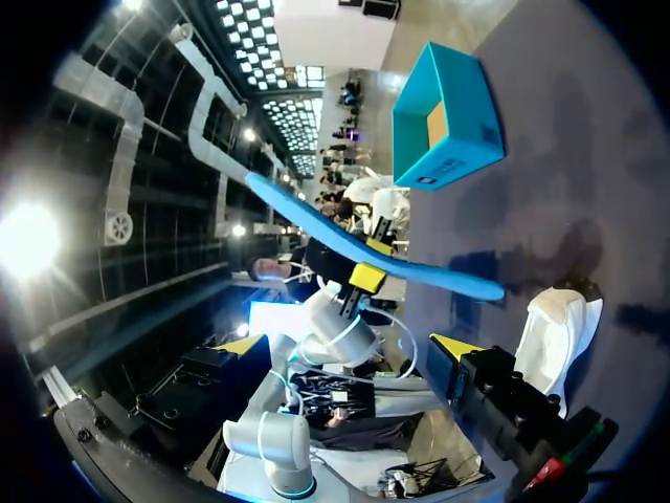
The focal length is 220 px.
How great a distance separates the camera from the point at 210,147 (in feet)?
14.532

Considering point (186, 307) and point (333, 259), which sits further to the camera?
point (186, 307)

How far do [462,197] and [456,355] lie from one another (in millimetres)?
533

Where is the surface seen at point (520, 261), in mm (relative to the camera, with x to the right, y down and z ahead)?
(306, 7, 309)

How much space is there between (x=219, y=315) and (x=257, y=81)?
7440 millimetres

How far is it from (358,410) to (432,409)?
0.582 m

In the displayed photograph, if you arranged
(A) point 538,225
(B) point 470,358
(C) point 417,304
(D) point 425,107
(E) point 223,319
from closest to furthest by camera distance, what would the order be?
(B) point 470,358 < (A) point 538,225 < (D) point 425,107 < (C) point 417,304 < (E) point 223,319

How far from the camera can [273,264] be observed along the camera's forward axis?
5.187 ft

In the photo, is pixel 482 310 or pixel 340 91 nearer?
pixel 482 310

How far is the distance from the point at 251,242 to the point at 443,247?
7314 millimetres

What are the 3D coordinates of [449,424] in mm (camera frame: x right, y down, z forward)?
(933, 1563, 1463)

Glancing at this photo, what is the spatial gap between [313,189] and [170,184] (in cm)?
464.8

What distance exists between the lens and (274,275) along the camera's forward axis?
1.582 m

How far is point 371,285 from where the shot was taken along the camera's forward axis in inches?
8.12

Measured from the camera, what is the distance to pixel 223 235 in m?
5.699

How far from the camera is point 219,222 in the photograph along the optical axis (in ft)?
17.914

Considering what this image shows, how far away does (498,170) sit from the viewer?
0.355m

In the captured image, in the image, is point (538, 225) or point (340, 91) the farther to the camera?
point (340, 91)

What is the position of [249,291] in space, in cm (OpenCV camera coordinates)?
(-319.6, 108.7, 647.7)

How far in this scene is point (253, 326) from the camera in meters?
1.803

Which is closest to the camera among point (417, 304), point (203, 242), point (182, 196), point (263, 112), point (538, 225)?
point (538, 225)

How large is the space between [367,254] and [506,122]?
16.87 inches

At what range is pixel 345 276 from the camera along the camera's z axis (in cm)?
28.9
